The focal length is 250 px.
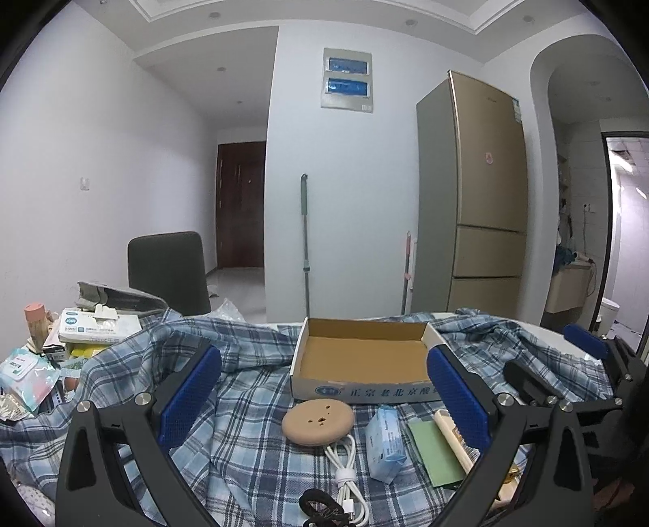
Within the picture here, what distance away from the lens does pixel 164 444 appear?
5.4 centimetres

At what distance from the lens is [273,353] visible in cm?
37.7

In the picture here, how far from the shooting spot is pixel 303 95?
1236 millimetres

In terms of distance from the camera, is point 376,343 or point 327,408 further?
point 376,343

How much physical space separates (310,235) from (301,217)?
0.120m

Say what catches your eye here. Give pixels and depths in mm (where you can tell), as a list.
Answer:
- blue plaid cloth (252, 446): 214 mm
- black hair tie (320, 510)
- wipes pack (24, 372)
- green card (436, 450): 193 mm
- tissue box (97, 328)
- dark chair (166, 271): 876 mm

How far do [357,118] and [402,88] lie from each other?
423 mm

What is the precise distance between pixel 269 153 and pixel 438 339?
4.379ft

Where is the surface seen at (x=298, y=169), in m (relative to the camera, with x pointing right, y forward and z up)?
(-0.150, 1.350, 0.605)

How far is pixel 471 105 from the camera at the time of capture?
0.852 metres

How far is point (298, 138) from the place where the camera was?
4.286 ft

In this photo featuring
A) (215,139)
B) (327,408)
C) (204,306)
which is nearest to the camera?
(327,408)

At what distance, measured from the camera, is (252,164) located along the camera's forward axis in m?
3.673

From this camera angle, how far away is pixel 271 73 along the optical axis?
1.877 metres

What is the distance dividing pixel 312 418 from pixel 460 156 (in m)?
1.164

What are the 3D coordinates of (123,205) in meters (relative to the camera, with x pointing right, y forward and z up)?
(-1.634, 1.482, 0.554)

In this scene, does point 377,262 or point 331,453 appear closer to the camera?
point 331,453

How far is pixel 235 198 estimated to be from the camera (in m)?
3.783
